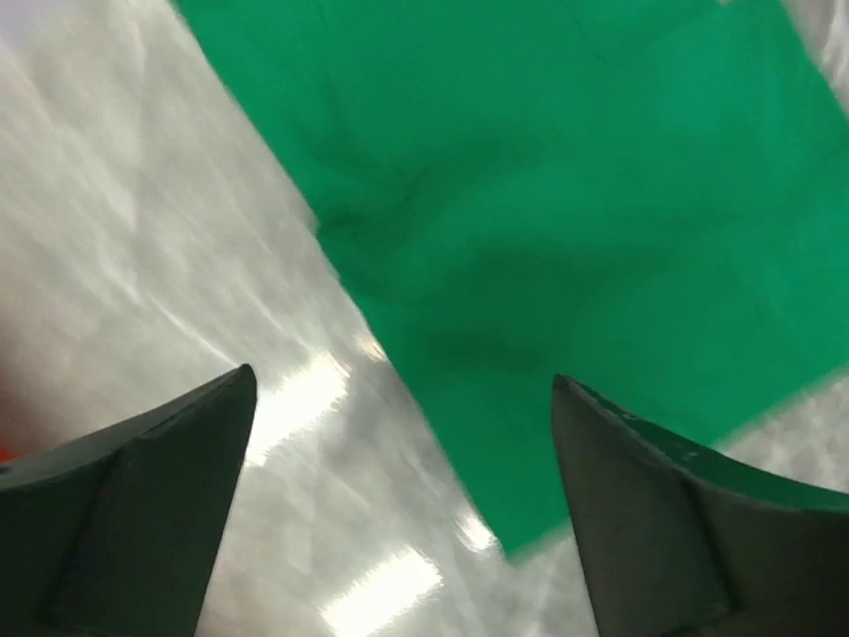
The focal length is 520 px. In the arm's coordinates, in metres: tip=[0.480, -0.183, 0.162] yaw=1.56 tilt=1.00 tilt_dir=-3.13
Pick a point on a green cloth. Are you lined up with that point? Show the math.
Green cloth: pixel (593, 191)
Where the gripper would land, going straight down: (418, 382)
Error right in the image ≈ 0.095 m
Error up in the image ≈ 0.105 m
Image right, in the arm's axes = (cos(yaw), sin(yaw)) = (cos(1.56), sin(1.56)) = (0.011, 1.000)
Image up, in the arm's axes = (-sin(yaw), cos(yaw)) = (-1.000, 0.011)
Move = error right * image right + error up * image up = 0.095 * (0.011, 1.000) + 0.105 * (-1.000, 0.011) = (-0.104, 0.096) m
New position = tip + move = (0.480, -0.183) + (-0.104, 0.096) = (0.376, -0.087) m
Length of the move = sqrt((-0.104)^2 + 0.096^2) = 0.142 m
Lined up (within 0.02 m)? 0.142 >= 0.02, so no
